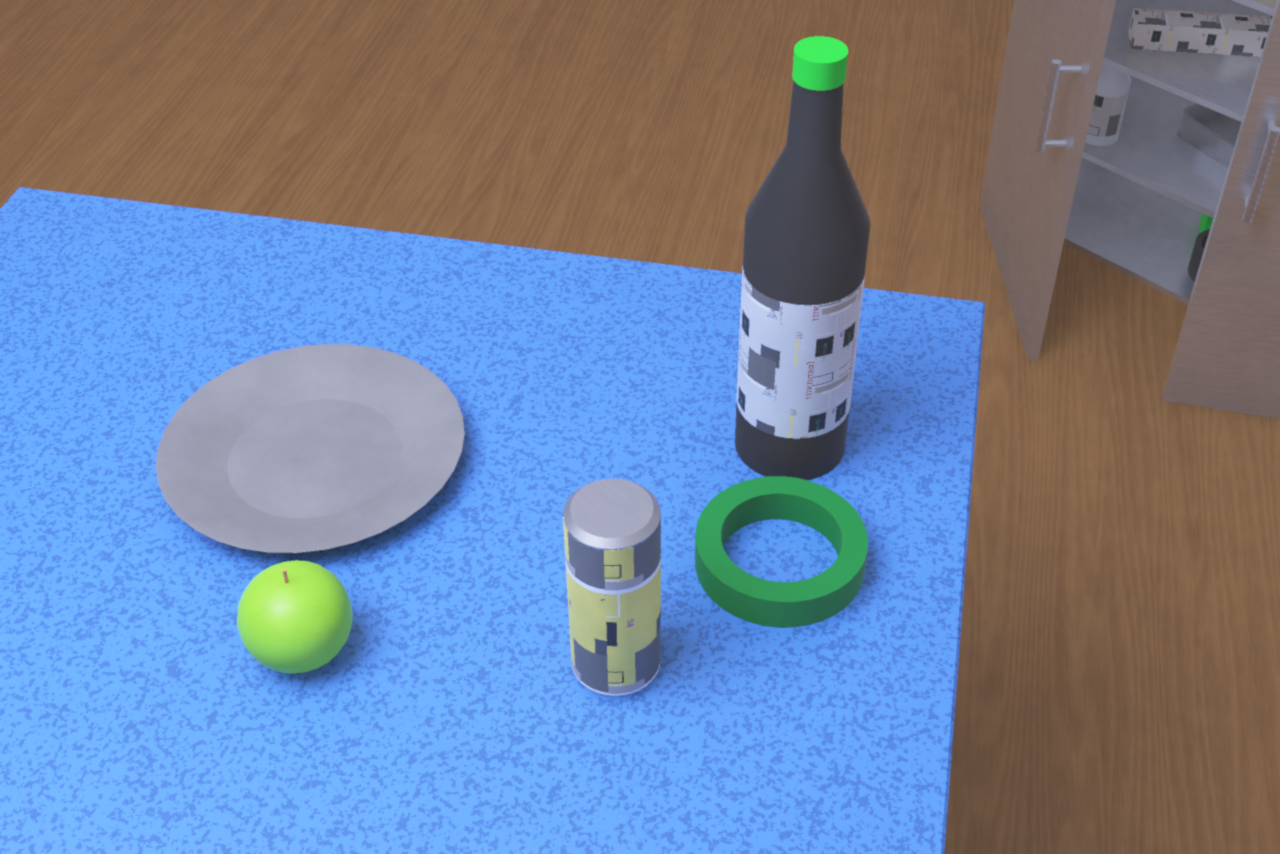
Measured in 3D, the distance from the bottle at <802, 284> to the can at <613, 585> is 8.8 inches.
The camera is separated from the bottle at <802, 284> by 36.8 inches.
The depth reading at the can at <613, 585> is 33.2 inches.
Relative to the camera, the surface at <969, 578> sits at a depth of 71.1 inches.
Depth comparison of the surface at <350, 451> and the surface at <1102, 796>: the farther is the surface at <1102, 796>.
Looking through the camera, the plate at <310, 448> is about 42.0 inches away.
